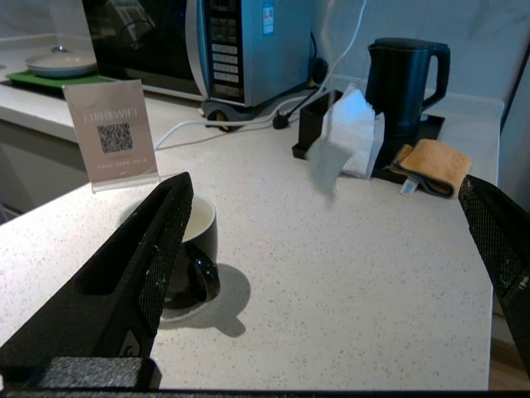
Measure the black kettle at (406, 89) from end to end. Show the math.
Real size ≈ 19.3 cm
Endpoints: (404, 136), (410, 39)
Size in pixels = √((410 - 404)² + (136 - 39)²) = 97 px
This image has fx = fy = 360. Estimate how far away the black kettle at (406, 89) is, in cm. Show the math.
Depth = focal length × real size / size in pixels = 360 × 19.3 / 97 = 71.6 cm
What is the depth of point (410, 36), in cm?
91.1
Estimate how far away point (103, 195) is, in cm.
53.6
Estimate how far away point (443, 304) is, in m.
0.391
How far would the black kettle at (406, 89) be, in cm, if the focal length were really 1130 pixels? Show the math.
Depth = focal length × real size / size in pixels = 1130 × 19.3 / 97 = 224.8 cm
